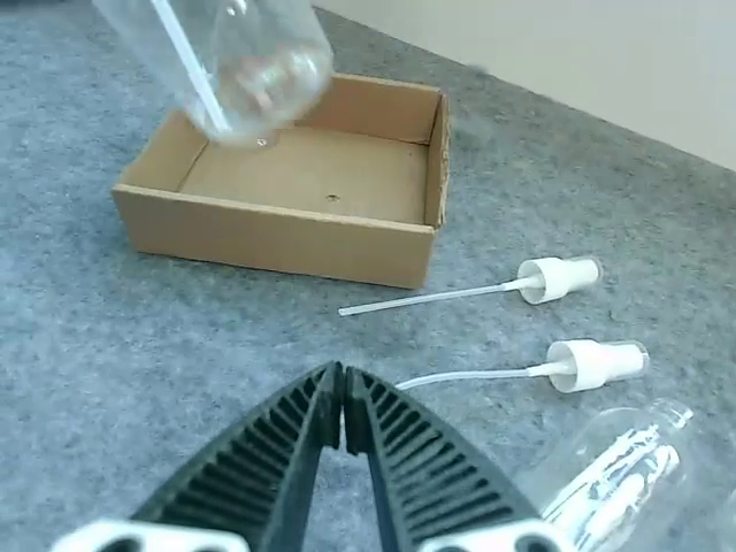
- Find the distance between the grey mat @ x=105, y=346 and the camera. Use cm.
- 22.6 centimetres.
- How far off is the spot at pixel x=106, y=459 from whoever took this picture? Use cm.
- 19.2 centimetres.
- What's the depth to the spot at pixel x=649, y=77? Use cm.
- 39.2 centimetres.
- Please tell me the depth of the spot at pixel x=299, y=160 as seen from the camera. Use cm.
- 33.8 centimetres.
